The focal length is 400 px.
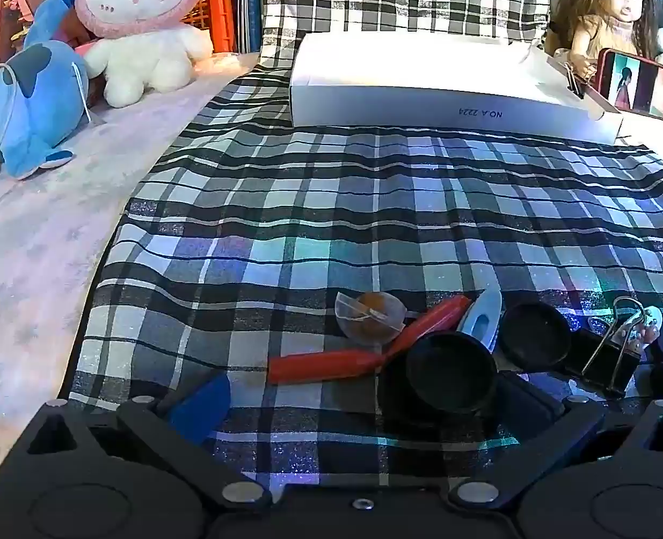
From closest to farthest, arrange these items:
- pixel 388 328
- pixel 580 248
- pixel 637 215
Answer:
pixel 388 328 < pixel 580 248 < pixel 637 215

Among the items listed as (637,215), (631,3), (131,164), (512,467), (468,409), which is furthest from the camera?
(631,3)

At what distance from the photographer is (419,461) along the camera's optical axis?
12.8 centimetres

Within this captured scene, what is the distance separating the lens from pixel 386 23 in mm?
445

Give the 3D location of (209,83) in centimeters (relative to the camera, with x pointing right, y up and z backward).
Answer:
(-14.9, 22.1, -42.9)

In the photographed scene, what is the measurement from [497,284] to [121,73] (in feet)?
1.561

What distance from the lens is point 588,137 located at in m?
0.293

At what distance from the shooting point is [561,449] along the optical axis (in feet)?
0.207

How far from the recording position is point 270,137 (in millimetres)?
300

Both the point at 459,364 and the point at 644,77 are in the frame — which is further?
the point at 644,77

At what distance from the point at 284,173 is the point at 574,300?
192 millimetres

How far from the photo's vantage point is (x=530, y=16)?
0.421 meters

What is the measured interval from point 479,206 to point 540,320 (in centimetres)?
8.8

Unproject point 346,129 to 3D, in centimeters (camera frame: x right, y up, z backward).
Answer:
(1.1, 10.9, -30.0)

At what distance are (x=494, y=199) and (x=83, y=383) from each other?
0.803 ft

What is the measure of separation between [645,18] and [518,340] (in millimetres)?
570

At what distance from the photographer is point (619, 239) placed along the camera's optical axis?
0.666 feet

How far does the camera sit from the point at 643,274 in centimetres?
18.3

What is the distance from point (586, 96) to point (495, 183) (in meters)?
0.222

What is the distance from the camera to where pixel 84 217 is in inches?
9.63

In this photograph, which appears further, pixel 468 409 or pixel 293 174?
pixel 293 174

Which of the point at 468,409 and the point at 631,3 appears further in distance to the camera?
the point at 631,3

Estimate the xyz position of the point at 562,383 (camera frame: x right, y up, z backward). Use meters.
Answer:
(0.096, -0.048, -0.144)
